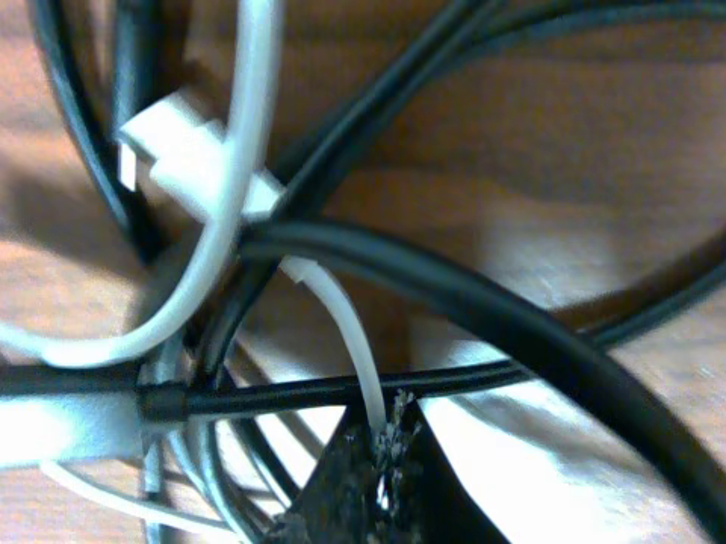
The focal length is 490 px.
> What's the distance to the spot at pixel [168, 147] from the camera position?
7.5 cm
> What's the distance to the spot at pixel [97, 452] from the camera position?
8.8 cm
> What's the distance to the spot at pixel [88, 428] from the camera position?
8.6 cm
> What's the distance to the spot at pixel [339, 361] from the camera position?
9.3 cm
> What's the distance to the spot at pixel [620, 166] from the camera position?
7.3 cm
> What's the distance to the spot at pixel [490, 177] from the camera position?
7.5 cm
